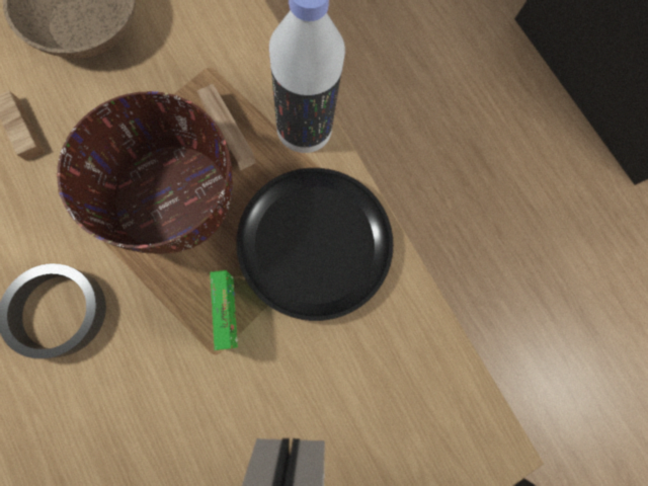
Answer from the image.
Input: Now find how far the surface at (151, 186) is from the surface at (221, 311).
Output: Approx. 18 cm
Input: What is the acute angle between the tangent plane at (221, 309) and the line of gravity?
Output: Approx. 90 degrees
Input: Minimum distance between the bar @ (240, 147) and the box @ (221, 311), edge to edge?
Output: Approx. 13 cm
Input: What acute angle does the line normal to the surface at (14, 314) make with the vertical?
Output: Approx. 90 degrees
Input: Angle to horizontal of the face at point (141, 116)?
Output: Approx. 83 degrees
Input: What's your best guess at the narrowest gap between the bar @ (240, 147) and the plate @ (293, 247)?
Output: Approx. 3 cm
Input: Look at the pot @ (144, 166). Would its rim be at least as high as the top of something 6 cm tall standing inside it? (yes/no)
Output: Yes
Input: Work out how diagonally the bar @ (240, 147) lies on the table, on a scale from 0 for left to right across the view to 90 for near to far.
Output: Approx. 60 degrees
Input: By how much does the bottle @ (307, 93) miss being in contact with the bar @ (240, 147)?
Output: Approx. 4 cm
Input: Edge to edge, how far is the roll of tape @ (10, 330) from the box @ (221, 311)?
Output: Approx. 12 cm
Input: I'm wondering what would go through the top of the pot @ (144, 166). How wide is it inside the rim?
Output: Approx. 15 cm
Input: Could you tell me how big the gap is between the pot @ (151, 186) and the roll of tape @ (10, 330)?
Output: Approx. 5 cm
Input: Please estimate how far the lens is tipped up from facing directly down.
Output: Approx. 13 degrees
